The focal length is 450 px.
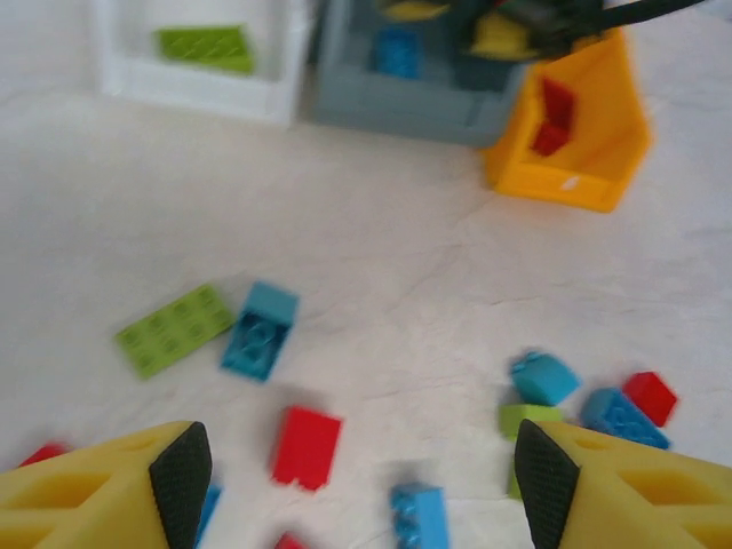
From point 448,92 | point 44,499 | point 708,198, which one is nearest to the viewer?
point 44,499

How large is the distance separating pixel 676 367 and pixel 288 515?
0.360 m

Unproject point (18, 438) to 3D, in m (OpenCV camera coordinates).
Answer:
(-0.180, 0.086, 0.235)

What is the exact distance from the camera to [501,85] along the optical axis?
338 millimetres

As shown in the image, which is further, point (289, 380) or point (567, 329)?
point (567, 329)

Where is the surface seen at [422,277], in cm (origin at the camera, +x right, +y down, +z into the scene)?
(4.8, 0.1, 34.4)

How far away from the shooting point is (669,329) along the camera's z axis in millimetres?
412

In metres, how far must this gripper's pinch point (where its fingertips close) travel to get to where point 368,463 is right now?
0.215

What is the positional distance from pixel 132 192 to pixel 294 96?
0.125m

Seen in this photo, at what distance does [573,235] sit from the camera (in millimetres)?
409

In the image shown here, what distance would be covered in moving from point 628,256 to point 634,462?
416 mm

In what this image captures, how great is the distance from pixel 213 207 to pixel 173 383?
119mm

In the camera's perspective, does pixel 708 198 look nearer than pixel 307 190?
No

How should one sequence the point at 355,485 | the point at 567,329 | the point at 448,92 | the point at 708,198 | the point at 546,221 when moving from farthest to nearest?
the point at 708,198, the point at 546,221, the point at 567,329, the point at 448,92, the point at 355,485

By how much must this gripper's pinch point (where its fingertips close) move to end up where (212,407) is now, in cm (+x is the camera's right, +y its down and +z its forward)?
(-9.0, 4.4, 17.7)

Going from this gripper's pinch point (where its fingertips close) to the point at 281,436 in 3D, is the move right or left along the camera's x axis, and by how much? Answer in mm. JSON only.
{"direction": "left", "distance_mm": 44}

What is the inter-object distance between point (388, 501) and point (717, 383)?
1.115ft

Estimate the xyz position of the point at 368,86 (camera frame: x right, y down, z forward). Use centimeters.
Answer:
(0.7, -13.1, 31.0)

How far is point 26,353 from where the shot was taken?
248mm

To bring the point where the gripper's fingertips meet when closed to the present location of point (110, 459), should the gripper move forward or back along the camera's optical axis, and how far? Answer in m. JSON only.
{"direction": "back", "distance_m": 0.021}

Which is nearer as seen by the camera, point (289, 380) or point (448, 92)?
point (289, 380)

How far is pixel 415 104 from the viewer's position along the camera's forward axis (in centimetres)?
32.7

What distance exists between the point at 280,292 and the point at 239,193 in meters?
0.082

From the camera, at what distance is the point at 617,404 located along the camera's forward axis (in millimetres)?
343

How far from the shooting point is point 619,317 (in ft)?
1.301

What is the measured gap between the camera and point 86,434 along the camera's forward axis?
24.5 cm

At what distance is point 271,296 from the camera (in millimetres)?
279
